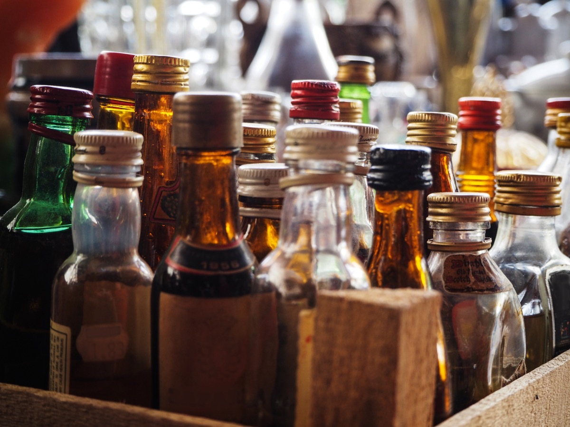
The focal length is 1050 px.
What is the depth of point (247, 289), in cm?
30.1
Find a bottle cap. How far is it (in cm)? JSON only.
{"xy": [319, 153], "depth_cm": 28.4}
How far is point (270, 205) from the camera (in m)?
0.33
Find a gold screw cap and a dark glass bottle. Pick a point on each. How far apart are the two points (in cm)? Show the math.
Gold screw cap: at (207, 120), depth ~ 29.0 cm
Dark glass bottle: at (405, 238), depth ~ 31.3 cm
Difference in the image plane ~ 6.6 cm
Depth difference = 31.3 - 29.0 = 2.3 cm
Distance = sqrt(difference in the image plane**2 + depth difference**2) = sqrt(6.6**2 + 2.3**2) = 7.0 cm
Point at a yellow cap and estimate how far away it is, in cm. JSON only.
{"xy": [159, 74], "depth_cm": 33.5}
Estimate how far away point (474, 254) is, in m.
0.34
